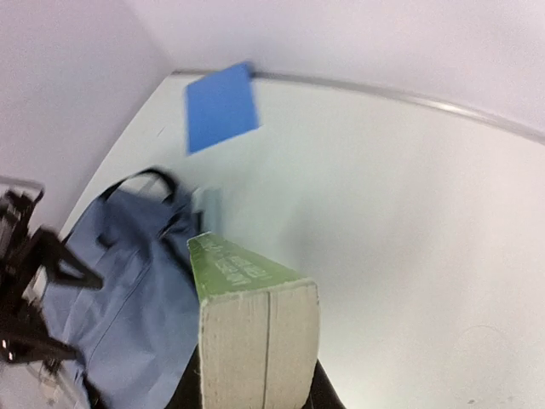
> please estimate depth for pixel column 143, row 314
(Unit: inches) A rough figure will do. Answer in JSON.
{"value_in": 12}
> How far back from the lens is pixel column 165, row 148 (inches)? A rough figure will do. Answer in JSON.
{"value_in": 24}
> Does pixel column 113, row 301 lie farther from the camera than pixel column 211, row 218? Answer in JSON.
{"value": false}
> how far away is pixel column 113, row 301 from pixel column 513, row 114
(Unit: inches) A rough figure will do. Answer in JSON.
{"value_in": 28}
> Guess how far pixel column 428, row 165 is from the lens. (Unit: inches) A rough figure will do. Answer in JSON.
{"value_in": 16}
